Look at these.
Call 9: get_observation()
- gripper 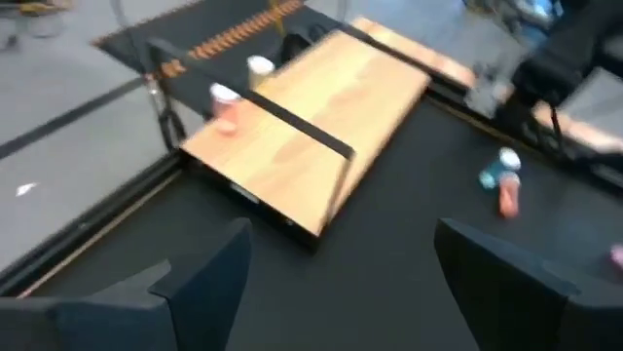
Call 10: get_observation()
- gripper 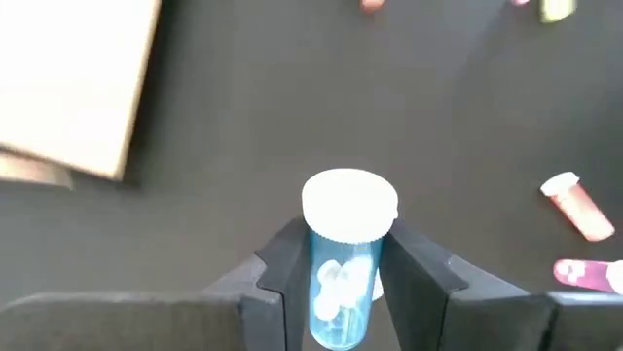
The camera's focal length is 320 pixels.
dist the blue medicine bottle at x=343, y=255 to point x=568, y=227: 325 millimeters
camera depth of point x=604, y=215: 307 millimeters
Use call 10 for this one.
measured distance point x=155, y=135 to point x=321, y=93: 168 millimeters
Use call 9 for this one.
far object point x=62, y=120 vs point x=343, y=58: point x=62, y=120
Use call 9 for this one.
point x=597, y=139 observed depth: 620 millimeters
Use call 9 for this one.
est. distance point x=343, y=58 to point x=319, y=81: 88 millimeters
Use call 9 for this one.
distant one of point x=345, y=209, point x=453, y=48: point x=453, y=48
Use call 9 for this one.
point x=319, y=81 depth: 497 millimeters
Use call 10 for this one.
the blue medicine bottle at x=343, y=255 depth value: 88 millimeters
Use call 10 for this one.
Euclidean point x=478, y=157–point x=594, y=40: 202 millimeters
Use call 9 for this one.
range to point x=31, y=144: 1347 millimeters
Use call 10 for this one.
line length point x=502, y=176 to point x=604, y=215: 106 millimeters
